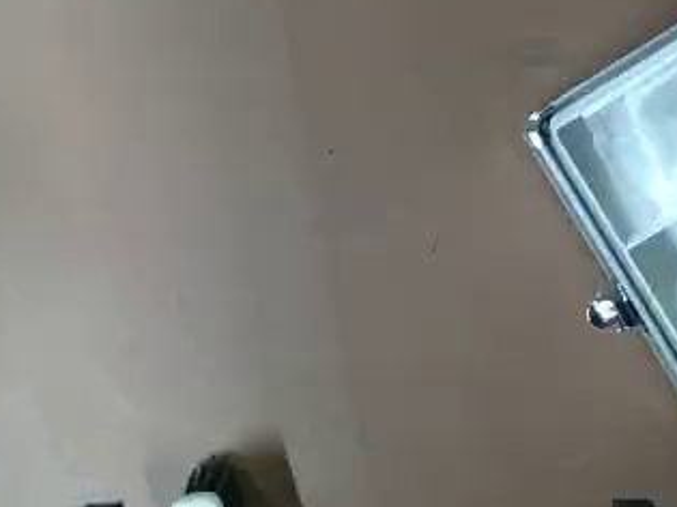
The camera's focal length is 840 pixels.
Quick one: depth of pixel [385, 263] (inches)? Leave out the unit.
23.6
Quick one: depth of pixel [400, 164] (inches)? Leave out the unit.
23.2
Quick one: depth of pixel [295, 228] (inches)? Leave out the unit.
24.0
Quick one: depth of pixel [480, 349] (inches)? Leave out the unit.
23.5
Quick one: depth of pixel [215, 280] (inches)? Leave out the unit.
24.6
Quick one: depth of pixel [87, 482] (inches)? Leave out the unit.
26.1
